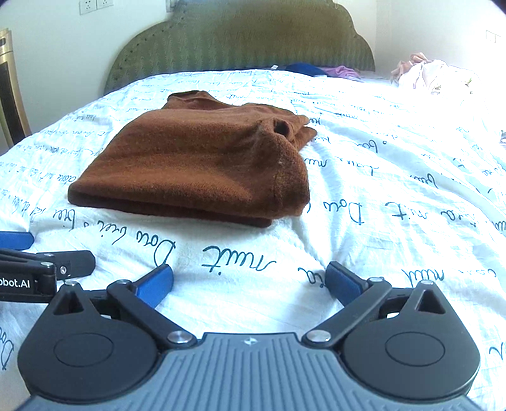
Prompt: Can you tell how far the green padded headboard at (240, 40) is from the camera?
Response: Depth: 105.0 cm.

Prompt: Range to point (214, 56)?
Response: Around 104.7 cm.

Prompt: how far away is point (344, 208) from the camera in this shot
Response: Its depth is about 17.2 cm.

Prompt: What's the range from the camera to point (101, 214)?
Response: About 17.1 cm.

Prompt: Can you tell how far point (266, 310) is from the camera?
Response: Looks like 12.3 cm.

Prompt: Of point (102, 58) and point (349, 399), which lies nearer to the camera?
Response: I'd say point (349, 399).

